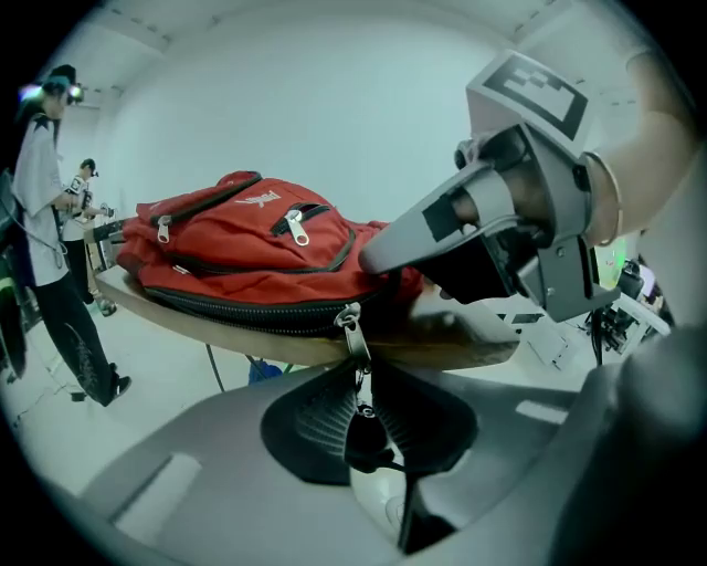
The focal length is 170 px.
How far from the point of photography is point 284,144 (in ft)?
2.603

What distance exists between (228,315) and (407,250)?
13.2cm

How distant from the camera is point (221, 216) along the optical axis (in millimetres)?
139

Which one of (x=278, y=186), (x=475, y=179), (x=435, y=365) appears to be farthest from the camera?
(x=278, y=186)

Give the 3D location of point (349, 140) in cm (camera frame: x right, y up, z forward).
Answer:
(-3.3, 81.5, 78.8)

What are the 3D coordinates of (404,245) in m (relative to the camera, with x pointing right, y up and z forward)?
(0.029, 0.022, 0.096)

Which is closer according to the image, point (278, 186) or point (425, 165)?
point (278, 186)

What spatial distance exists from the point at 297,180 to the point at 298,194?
0.827 meters

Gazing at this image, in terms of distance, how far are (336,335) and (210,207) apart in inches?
9.14

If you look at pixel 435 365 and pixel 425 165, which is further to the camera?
pixel 425 165

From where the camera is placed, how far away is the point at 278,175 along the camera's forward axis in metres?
0.873

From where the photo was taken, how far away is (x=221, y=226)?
0.442 ft

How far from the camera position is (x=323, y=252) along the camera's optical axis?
0.171 meters

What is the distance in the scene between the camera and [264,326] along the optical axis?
4.63 inches

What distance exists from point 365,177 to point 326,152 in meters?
0.275

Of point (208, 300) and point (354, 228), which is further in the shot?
point (354, 228)

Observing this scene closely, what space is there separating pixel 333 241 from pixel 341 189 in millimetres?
872

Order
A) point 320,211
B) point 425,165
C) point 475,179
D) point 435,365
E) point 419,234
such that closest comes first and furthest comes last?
point 475,179 → point 419,234 → point 435,365 → point 320,211 → point 425,165

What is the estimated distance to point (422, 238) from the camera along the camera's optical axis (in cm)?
8.7

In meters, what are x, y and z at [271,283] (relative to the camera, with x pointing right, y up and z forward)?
(-0.062, -0.001, 0.114)

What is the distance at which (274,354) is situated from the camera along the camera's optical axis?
0.124 metres

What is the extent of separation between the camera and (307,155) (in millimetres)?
825

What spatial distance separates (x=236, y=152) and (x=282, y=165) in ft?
1.231
